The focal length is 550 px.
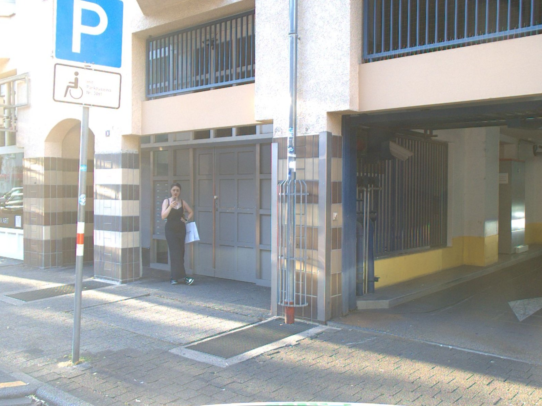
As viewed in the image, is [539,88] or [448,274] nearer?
[539,88]

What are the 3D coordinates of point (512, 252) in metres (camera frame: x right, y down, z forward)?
(5.07, 0.99, 11.40)

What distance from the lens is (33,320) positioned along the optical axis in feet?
21.5

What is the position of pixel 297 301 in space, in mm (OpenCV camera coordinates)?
(305, 1085, 6287)

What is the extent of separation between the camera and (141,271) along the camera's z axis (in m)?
9.27

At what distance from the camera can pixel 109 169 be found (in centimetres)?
897

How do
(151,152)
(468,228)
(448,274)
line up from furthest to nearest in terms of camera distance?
(151,152) → (468,228) → (448,274)

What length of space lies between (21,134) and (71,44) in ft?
23.3

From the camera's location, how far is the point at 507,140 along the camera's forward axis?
1164cm

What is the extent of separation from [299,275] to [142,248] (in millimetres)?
5310

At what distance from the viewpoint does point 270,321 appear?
6.52m

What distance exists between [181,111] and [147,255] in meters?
3.71

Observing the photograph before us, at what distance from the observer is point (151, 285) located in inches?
342

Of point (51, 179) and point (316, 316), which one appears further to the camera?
point (51, 179)

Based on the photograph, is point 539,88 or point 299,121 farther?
point 299,121

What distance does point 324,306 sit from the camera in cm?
617

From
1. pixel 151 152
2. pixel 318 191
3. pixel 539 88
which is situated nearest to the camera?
pixel 539 88

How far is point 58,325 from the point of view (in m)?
6.33

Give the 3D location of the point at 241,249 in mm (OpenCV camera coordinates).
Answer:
(-496, 735, 9074)

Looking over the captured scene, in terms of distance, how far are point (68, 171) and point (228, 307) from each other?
5610 millimetres

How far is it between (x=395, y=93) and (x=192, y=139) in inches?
190

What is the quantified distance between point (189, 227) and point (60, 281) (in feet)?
7.82

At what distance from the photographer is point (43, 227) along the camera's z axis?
10.4 meters
